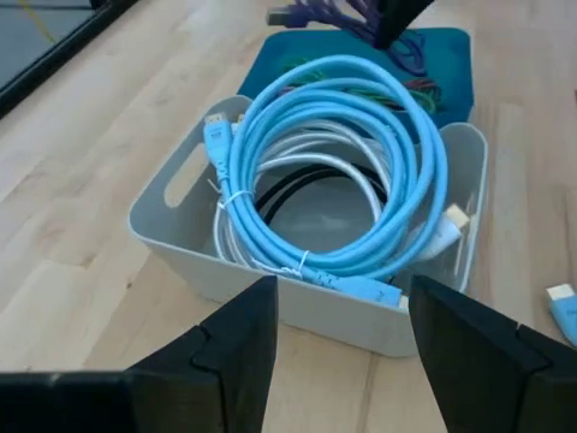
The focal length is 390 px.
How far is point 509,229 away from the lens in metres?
0.282

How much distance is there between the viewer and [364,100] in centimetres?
24.9

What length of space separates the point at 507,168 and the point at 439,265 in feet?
0.390

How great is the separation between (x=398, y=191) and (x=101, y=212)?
0.897ft

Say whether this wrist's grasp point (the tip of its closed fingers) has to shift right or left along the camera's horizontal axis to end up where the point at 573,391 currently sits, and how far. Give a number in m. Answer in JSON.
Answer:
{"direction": "right", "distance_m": 0.022}

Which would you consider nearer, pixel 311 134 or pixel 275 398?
pixel 275 398

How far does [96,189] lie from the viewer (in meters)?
0.384

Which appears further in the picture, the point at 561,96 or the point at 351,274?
the point at 561,96

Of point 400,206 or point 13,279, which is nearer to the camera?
point 400,206

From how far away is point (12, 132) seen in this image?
47.3 centimetres

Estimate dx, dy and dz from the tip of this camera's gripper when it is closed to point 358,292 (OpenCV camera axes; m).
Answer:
(0.022, 0.020, 0.094)

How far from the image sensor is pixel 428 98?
13.45 inches

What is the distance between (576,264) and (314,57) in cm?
28.5

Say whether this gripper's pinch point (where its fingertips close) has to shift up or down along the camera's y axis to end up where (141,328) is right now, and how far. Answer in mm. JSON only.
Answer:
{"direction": "down", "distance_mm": 60}

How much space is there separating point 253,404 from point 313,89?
22.1cm

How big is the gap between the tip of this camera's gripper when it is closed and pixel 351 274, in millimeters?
110

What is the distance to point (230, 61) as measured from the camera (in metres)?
0.499

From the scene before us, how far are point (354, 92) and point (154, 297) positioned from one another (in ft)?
0.680

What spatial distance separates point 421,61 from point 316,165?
6.39 inches

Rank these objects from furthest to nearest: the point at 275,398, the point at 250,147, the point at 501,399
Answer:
the point at 250,147
the point at 275,398
the point at 501,399

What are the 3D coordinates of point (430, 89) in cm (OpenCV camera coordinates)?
(13.0, -11.6, 35.0)

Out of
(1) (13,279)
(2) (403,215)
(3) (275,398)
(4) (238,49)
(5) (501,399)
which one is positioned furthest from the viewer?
(4) (238,49)

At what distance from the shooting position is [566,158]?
31.5cm

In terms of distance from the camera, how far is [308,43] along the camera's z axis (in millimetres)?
380

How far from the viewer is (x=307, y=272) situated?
212 millimetres

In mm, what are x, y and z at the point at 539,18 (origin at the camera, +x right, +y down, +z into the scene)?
(304, -240, 457)

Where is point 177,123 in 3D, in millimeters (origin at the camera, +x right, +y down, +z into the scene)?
(-121, -102, 432)
